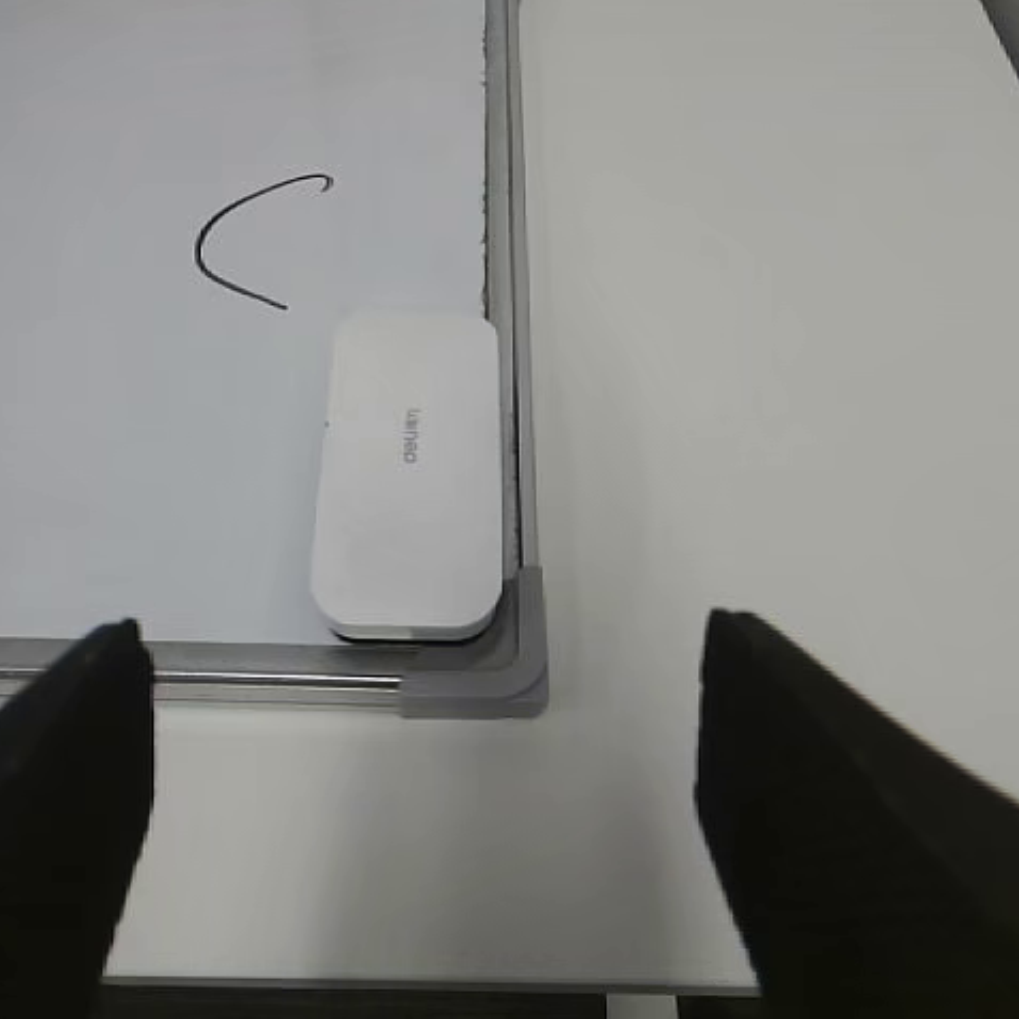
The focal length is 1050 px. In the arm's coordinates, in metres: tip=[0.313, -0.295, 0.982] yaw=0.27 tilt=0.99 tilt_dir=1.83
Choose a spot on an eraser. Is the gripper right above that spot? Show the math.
Eraser: at (409, 473)
Where the gripper would land: (401, 950)
Error right in the picture ≈ 0.002 m
Error up in the picture ≈ 0.144 m
Picture right, in the arm's axes = (cos(yaw), sin(yaw)) = (cos(0.27), sin(0.27)) = (0.964, 0.267)
Picture up, in the arm's axes = (-sin(yaw), cos(yaw)) = (-0.267, 0.964)
Move = error right × picture right + error up × picture up = 0.002 × (0.964, 0.267) + 0.144 × (-0.267, 0.964) = (-0.037, 0.139) m
New position = tip + move = (0.313, -0.295) + (-0.037, 0.139) = (0.276, -0.156) m
Length of the move = √((-0.037)² + 0.139²) = 0.144 m
Lined up (within 0.02 m)? 0.144 ≥ 0.02, so no
